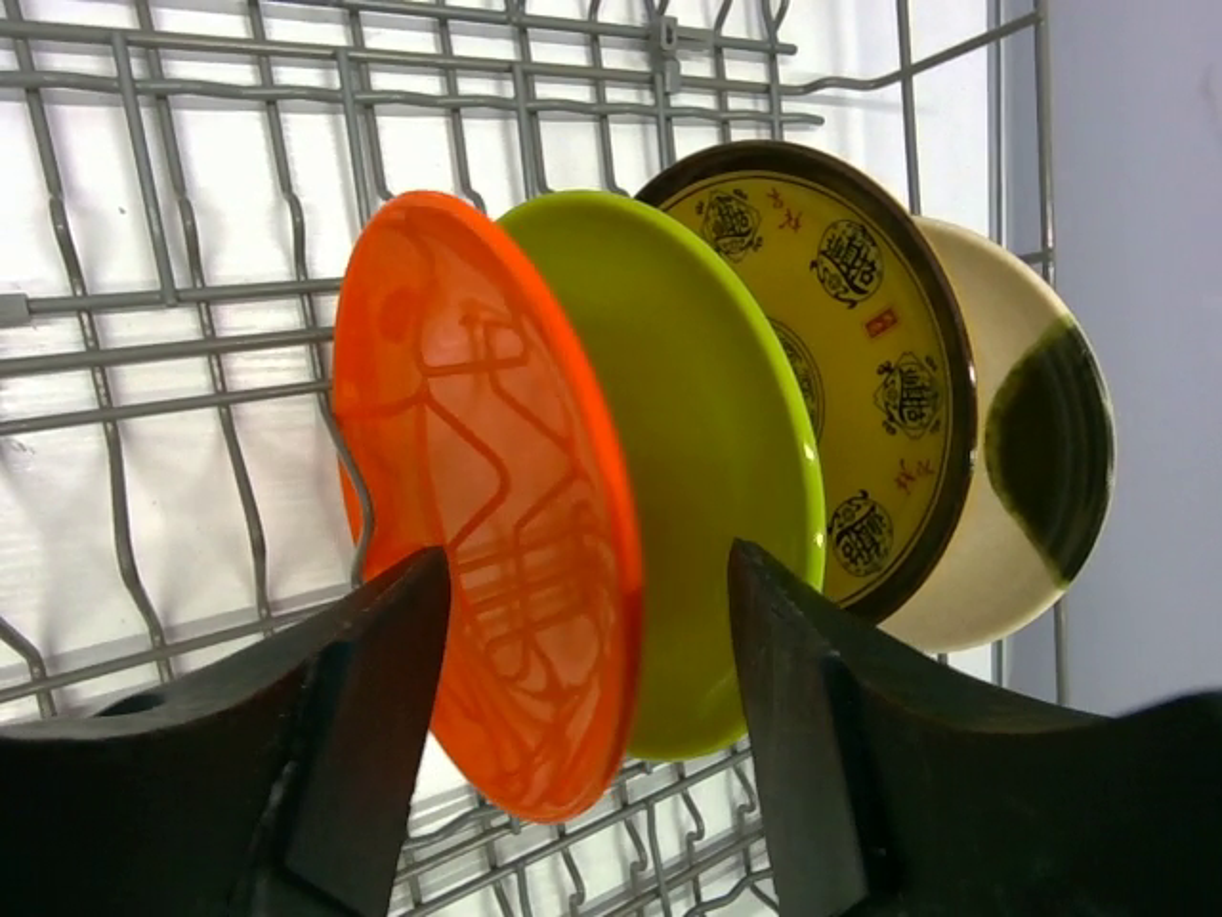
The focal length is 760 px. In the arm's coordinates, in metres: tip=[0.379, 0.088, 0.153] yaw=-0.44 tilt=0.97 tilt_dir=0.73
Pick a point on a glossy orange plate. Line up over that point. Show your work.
Glossy orange plate: at (478, 430)
Where the gripper would land: (588, 561)
Gap right in the image: about -0.013 m
Gap up in the image: about 0.026 m
Image right, in the arm's axes = (cos(yaw), sin(yaw)) = (cos(-0.44), sin(-0.44)) = (0.905, -0.426)
Image up, in the arm's axes = (-sin(yaw), cos(yaw)) = (0.426, 0.905)
Move = gap right * image right + gap up * image up = -0.013 * (0.905, -0.426) + 0.026 * (0.426, 0.905) = (-0.001, 0.029) m
New position = tip + move = (0.379, 0.088) + (-0.001, 0.029) = (0.378, 0.117) m
Length of the move = sqrt((-0.001)^2 + 0.029^2) = 0.029 m
Lined up before the move (within 0.02 m)? 0.029 >= 0.02, so no
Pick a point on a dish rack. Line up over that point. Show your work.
Dish rack: at (201, 151)
Where the gripper would land: (588, 561)
Gap right in the image: about -0.065 m
Gap up in the image: about 0.108 m
Image right, in the arm's axes = (cos(yaw), sin(yaw)) = (cos(-0.44), sin(-0.44)) = (0.905, -0.426)
Image up, in the arm's axes = (-sin(yaw), cos(yaw)) = (0.426, 0.905)
Move = gap right * image right + gap up * image up = -0.065 * (0.905, -0.426) + 0.108 * (0.426, 0.905) = (-0.013, 0.125) m
New position = tip + move = (0.379, 0.088) + (-0.013, 0.125) = (0.366, 0.213) m
Length of the move = sqrt((-0.013)^2 + 0.125^2) = 0.126 m
Lined up before the move (within 0.02 m)? 0.126 >= 0.02, so no
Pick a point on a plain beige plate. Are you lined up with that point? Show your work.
Plain beige plate: at (1028, 526)
Where the gripper would land: (588, 561)
Gap right in the image: about 0.155 m
Gap up in the image: about -0.003 m
Image right, in the arm's axes = (cos(yaw), sin(yaw)) = (cos(-0.44), sin(-0.44)) = (0.905, -0.426)
Image up, in the arm's axes = (-sin(yaw), cos(yaw)) = (0.426, 0.905)
Move = gap right * image right + gap up * image up = 0.155 * (0.905, -0.426) + (-0.003) * (0.426, 0.905) = (0.139, -0.069) m
New position = tip + move = (0.379, 0.088) + (0.139, -0.069) = (0.518, 0.019) m
Length of the move = sqrt(0.139^2 + (-0.069)^2) = 0.155 m
Lined up (within 0.02 m)? 0.155 >= 0.02, so no
